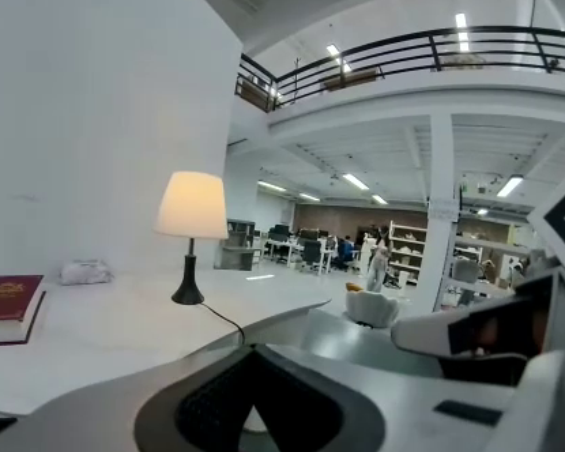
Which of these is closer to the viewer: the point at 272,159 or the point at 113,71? The point at 113,71
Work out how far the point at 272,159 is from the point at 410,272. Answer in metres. 4.65 m
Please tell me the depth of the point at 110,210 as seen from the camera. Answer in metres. 0.59 m
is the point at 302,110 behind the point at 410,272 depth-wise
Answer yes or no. No
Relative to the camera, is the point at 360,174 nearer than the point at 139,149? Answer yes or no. No
